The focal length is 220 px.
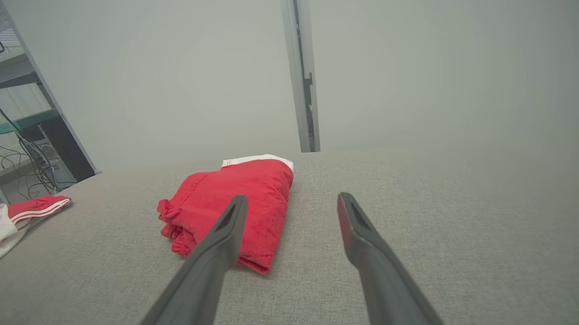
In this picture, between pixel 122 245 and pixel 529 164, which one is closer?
pixel 122 245

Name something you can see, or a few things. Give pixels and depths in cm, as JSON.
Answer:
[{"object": "garment", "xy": [241, 185], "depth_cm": 26.6}]

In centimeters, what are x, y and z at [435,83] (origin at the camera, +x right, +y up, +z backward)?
(41.7, 27.2, -62.1)

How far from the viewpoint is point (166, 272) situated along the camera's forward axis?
24.3cm

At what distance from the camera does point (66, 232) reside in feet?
1.111

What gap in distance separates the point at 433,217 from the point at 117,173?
66.6cm

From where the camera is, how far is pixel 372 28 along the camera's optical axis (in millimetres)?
587

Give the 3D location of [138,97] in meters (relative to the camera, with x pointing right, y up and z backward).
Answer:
(-0.544, 0.301, -0.809)

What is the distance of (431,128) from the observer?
2.244 ft

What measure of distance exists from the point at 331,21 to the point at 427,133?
0.438 metres

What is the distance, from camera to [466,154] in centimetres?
37.7

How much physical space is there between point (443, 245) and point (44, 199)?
643 mm

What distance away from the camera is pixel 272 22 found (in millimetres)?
625

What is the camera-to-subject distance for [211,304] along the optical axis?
0.066 m

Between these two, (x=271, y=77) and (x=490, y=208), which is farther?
(x=271, y=77)

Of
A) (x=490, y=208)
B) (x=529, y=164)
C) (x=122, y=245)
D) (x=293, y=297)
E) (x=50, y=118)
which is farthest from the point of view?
(x=50, y=118)

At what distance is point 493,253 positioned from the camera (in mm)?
203

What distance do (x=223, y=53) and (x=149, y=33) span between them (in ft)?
0.822
